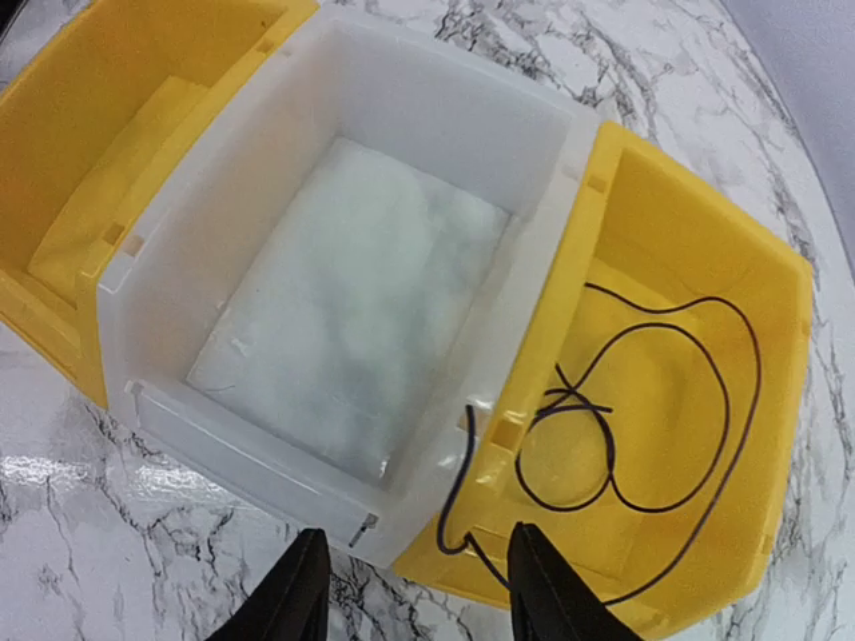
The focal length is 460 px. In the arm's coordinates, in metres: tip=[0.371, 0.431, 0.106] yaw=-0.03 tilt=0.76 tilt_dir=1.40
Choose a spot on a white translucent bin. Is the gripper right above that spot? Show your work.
White translucent bin: pixel (441, 107)
Going straight down, the gripper lands at: (404, 527)
Offset right in the picture ≈ 0.016 m
Offset up in the picture ≈ 0.157 m
Picture right, in the arm's axes = (cos(yaw), sin(yaw)) = (cos(-0.03), sin(-0.03)) = (1.000, -0.030)
Picture up, in the arm's axes = (-sin(yaw), cos(yaw)) = (0.030, 1.000)
Move = offset right × picture right + offset up × picture up = 0.016 × (1.000, -0.030) + 0.157 × (0.030, 1.000) = (0.021, 0.157) m
Goal = tip + move = (0.371, 0.431) + (0.021, 0.157) = (0.392, 0.588) m
Length of the move = √(0.021² + 0.157²) = 0.158 m
Lined up (within 0.02 m)? 0.158 ≥ 0.02, so no
